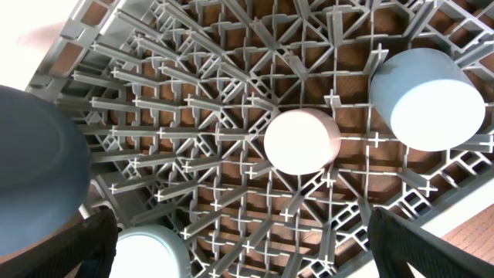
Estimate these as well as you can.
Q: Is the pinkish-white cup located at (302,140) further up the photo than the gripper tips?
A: yes
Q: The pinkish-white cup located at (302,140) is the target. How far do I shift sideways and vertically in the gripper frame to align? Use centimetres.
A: 5.0 centimetres to the right, 2.2 centimetres down
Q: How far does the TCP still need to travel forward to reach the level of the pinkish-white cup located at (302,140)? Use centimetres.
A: ~12.8 centimetres
